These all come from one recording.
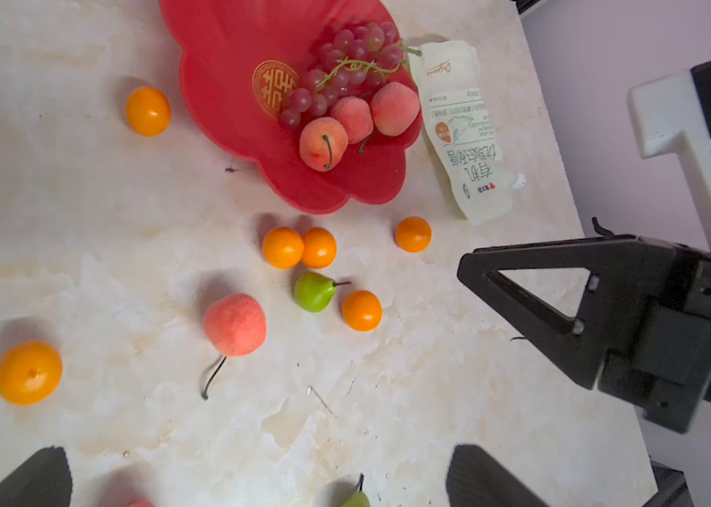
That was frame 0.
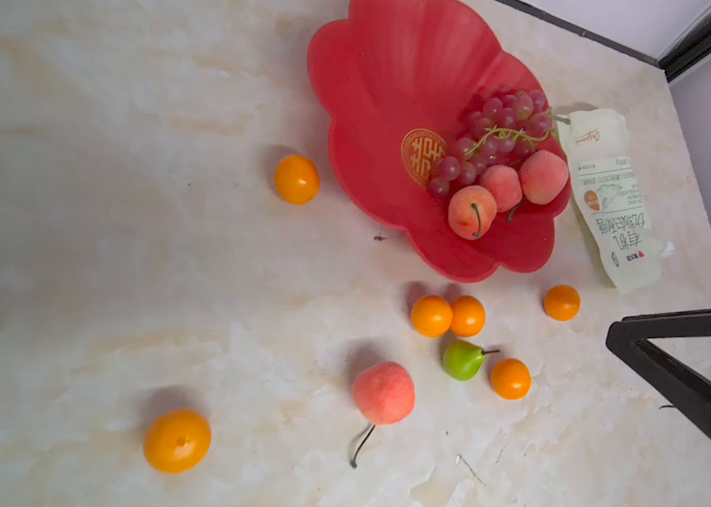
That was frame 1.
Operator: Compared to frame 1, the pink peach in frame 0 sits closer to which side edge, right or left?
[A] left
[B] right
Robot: [A]
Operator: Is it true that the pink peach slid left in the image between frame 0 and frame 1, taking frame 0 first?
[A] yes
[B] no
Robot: [B]
